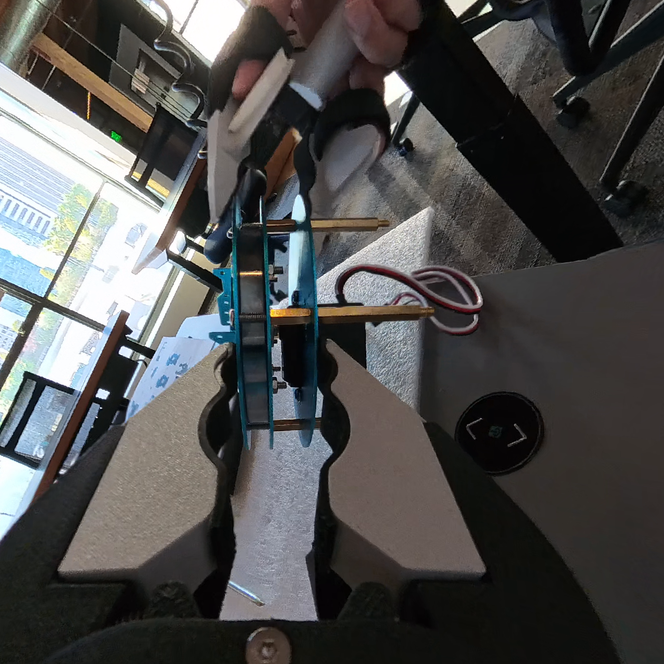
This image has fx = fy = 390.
[request] How far back from the lens is pixel column 651, row 140, in cm?
[reply] 104.5 centimetres
[request] Estimate the distance from the camera to pixel column 410, row 269. Answer in cm.
[reply] 25.6 centimetres
[request] Tell me how far into the scene pixel column 378, row 346 sits, measured from the camera. Answer in cm.
[reply] 23.7 centimetres
[request] Does pixel column 462, row 529 appear closer to the camera than pixel column 75, row 101 in this picture?
[reply] yes
[request] Estimate how far pixel column 338, row 430 lies from pixel column 462, row 529 in the physical scene. Answer in cm.
[reply] 3.8 centimetres
